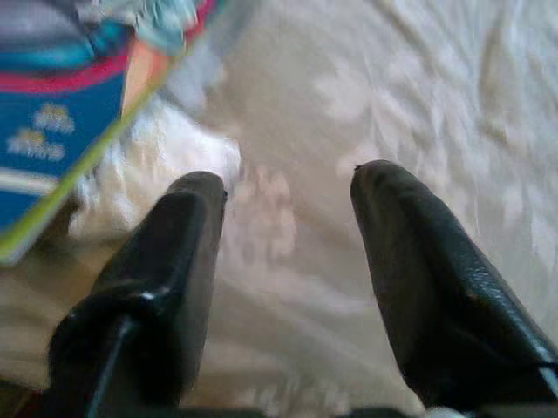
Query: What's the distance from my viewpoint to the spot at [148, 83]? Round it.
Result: The distance from the camera to the spot at [148, 83] is 4 inches.
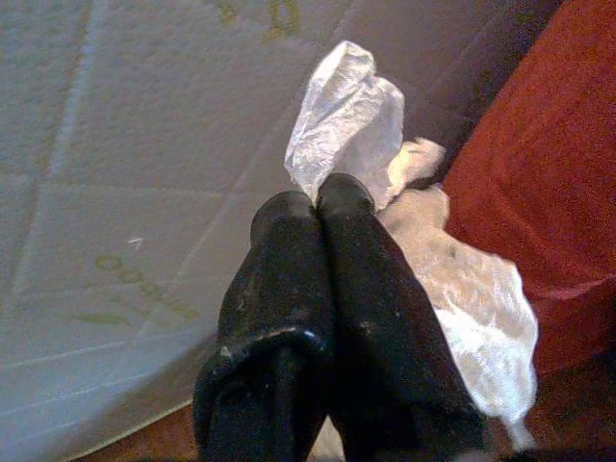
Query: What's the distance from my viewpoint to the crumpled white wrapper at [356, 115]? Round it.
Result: The distance from the camera to the crumpled white wrapper at [356, 115] is 4 inches.
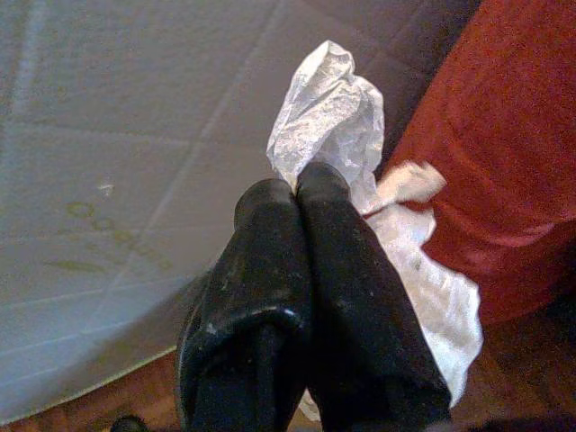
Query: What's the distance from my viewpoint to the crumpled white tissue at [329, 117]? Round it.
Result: The distance from the camera to the crumpled white tissue at [329, 117] is 4 inches.
